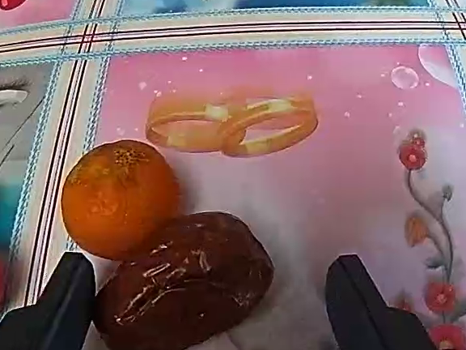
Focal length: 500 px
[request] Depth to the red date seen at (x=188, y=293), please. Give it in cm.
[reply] Around 10.7 centimeters.
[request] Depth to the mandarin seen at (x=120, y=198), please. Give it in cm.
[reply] Around 12.0 centimeters.
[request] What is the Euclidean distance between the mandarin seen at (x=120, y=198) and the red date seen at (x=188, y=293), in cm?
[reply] Around 2.9 centimeters.
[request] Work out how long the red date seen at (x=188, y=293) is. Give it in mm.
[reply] Around 44 millimeters.
